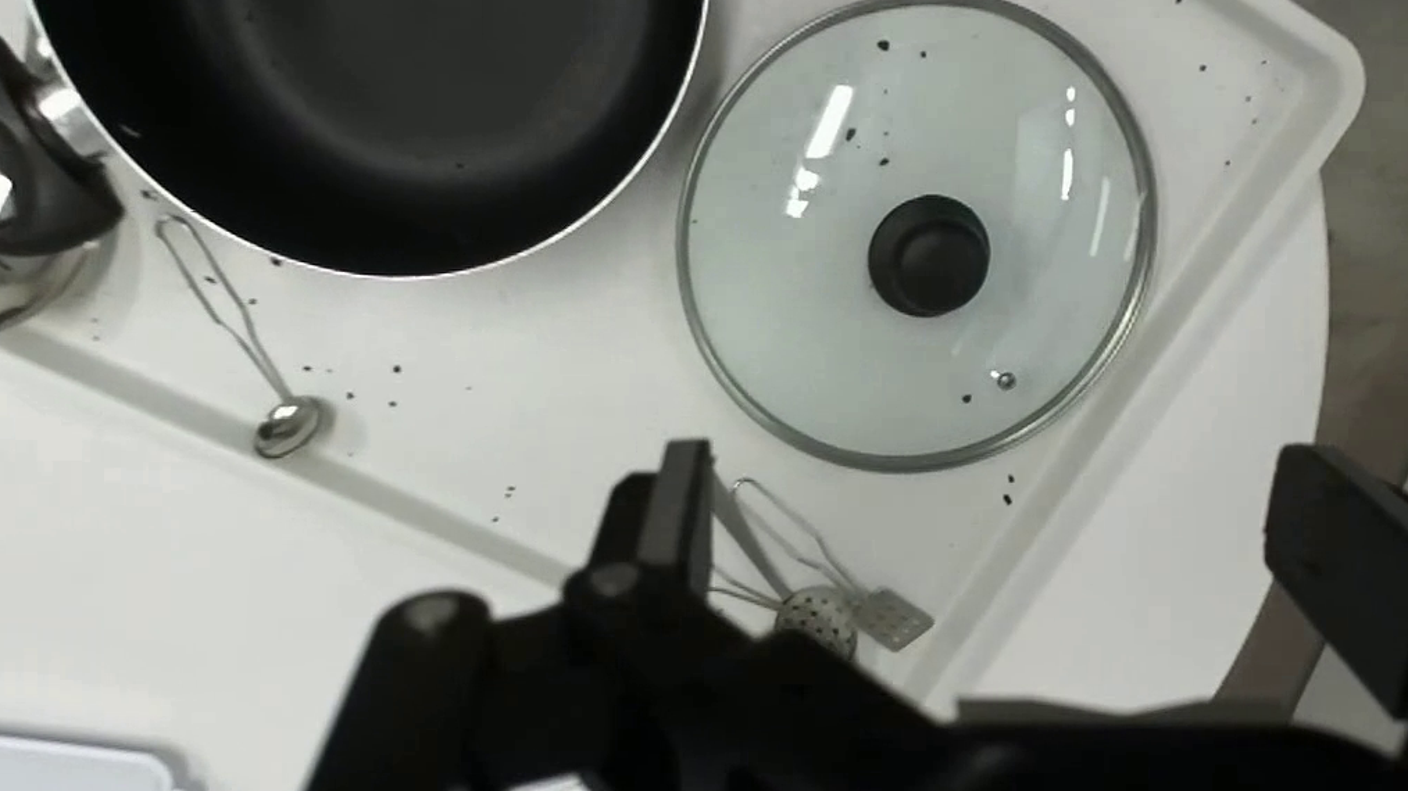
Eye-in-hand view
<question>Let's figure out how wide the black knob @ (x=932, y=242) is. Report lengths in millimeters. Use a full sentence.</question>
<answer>A gripper closing on the black knob @ (x=932, y=242) needs an opening of about 58 millimetres.</answer>
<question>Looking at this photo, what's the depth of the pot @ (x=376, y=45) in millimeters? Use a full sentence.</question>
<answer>The pot @ (x=376, y=45) is at a depth of 479 millimetres.</answer>
